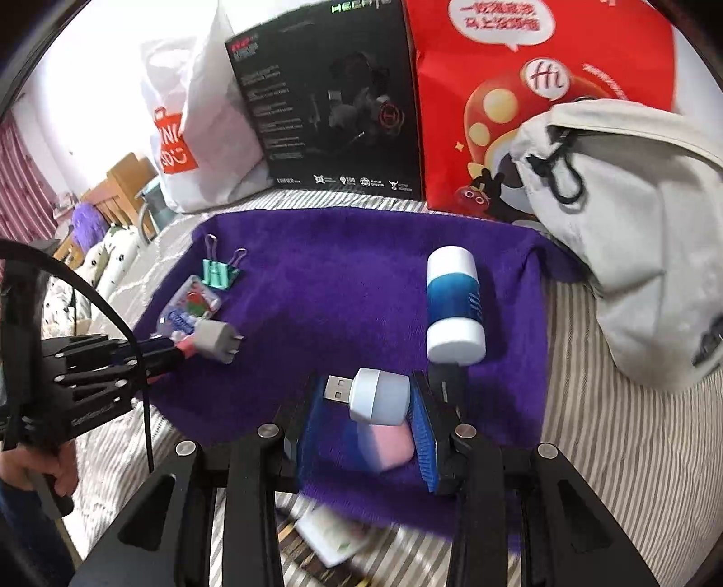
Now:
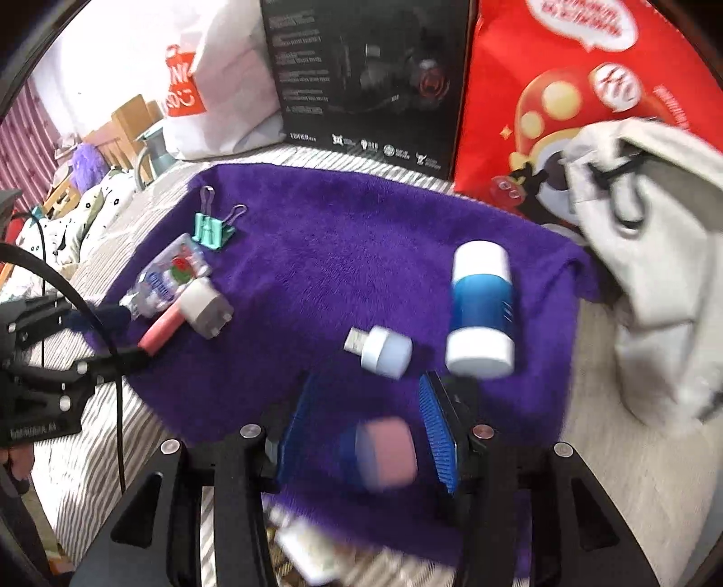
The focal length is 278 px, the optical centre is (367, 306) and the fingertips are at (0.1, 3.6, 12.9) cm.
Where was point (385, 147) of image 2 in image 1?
[361, 179]
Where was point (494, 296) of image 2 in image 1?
[461, 290]
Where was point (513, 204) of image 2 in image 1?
[482, 210]
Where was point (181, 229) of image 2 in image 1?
[191, 272]
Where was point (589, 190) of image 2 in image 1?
[537, 179]
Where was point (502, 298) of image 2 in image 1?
[468, 291]
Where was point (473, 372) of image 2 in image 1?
[454, 358]
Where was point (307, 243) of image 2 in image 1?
[303, 273]
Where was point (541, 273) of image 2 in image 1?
[509, 265]
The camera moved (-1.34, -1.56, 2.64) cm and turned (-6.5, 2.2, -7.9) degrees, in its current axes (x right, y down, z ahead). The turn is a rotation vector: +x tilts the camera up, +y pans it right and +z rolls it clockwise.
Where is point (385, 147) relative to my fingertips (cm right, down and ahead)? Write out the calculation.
Match in image 1: (361, 179)
Lens distortion: too large to triangulate
Depth ≈ 24.7 cm
Right of the camera ≈ 1.8 cm
Down from the camera ≈ -16.1 cm
From the fingertips = (right, down, depth) - fingertips = (1.8, -16.1, 24.7) - (0.1, 3.6, 12.9) = (1.7, -19.7, 11.8) cm
Between the fingers? no
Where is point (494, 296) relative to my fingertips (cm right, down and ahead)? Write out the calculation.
Match in image 1: (461, 290)
Lens distortion: too large to triangulate
Depth ≈ 13.7 cm
Right of the camera ≈ 6.8 cm
Down from the camera ≈ -0.6 cm
From the fingertips = (right, down, depth) - fingertips = (6.8, -0.6, 13.7) - (0.1, 3.6, 12.9) = (6.7, -4.2, 0.8) cm
Between the fingers? no
